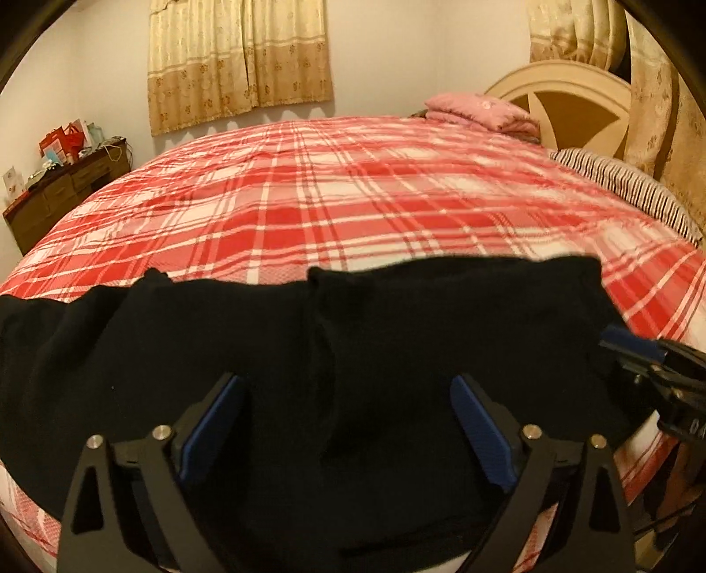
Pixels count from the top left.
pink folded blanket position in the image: (x=481, y=110)
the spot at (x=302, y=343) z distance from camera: 10.9 centimetres
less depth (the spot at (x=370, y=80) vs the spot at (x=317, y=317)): The spot at (x=317, y=317)
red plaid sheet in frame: Yes
